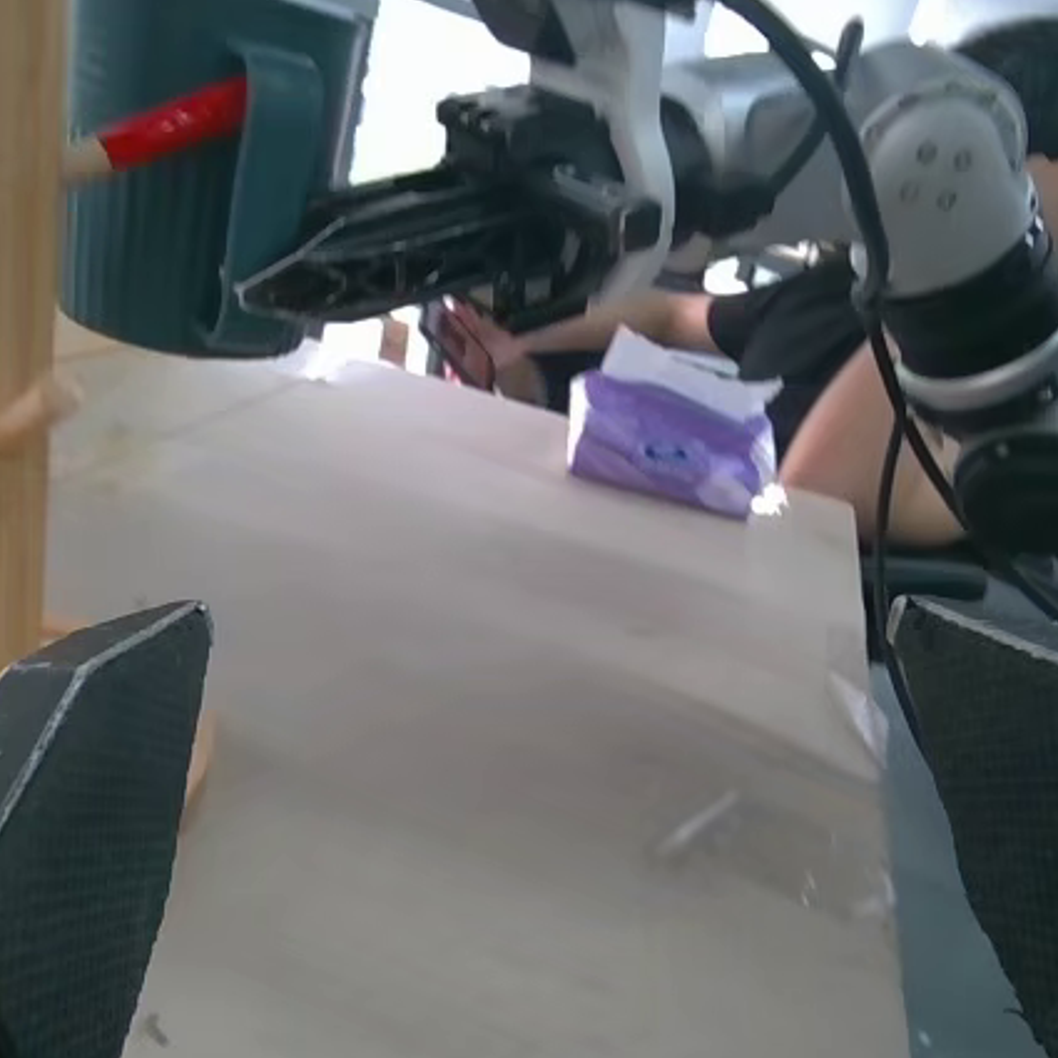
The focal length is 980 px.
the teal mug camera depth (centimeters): 23.6
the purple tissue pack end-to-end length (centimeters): 13.2
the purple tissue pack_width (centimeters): 8.8
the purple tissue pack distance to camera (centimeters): 60.7
